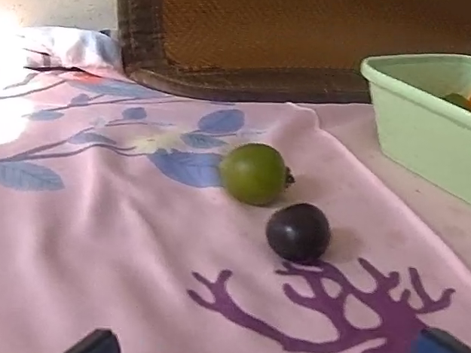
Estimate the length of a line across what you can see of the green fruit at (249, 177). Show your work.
Physical size: about 3.0 cm
Endpoints: (226, 190), (282, 160)
Size in pixels = sqrt((282 - 226)^2 + (190 - 160)^2) = 64 px
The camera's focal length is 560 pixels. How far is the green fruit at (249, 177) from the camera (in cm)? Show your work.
Distance = focal length * physical size / size in pixels = 560 * 3.0 / 64 = 26.2 cm
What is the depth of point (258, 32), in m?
0.466
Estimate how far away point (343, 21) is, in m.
0.484
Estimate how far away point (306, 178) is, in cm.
29.8
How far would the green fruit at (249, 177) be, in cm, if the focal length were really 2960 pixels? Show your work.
Distance = focal length * physical size / size in pixels = 2960 * 3.0 / 64 = 138.8 cm
